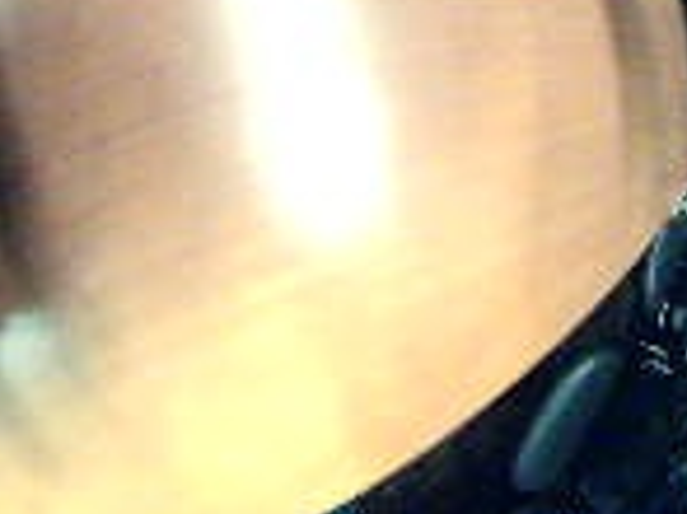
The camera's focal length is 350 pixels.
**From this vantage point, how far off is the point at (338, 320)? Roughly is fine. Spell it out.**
fifteen centimetres

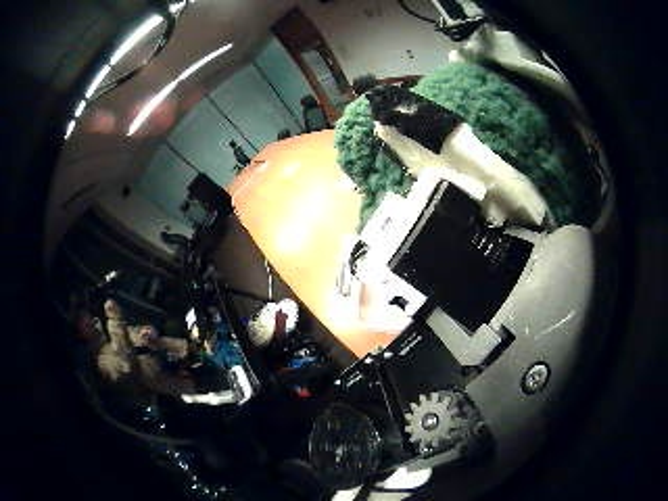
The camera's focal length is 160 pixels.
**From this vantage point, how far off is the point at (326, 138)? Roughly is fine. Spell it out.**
one hundred thirty-nine centimetres

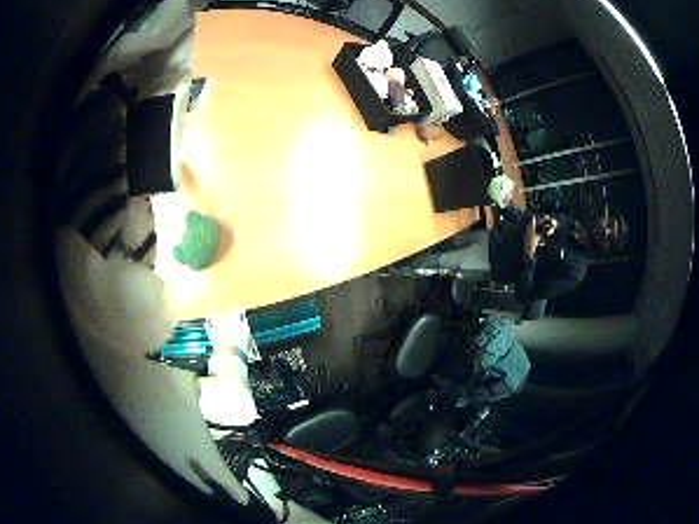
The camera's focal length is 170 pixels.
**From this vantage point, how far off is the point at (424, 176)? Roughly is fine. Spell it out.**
seventy-five centimetres

